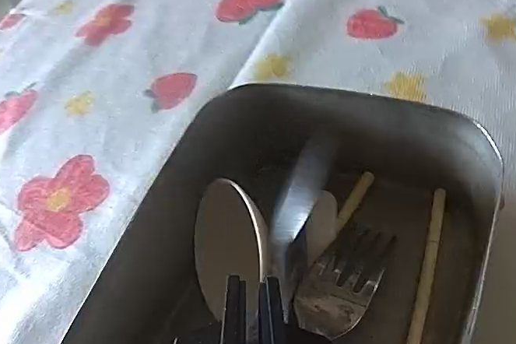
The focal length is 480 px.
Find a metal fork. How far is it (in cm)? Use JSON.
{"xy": [335, 294], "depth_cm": 17.3}
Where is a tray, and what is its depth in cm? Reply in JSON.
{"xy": [248, 136], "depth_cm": 21.3}
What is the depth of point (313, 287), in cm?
17.6
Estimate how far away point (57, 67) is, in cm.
36.2
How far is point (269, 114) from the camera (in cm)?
20.6
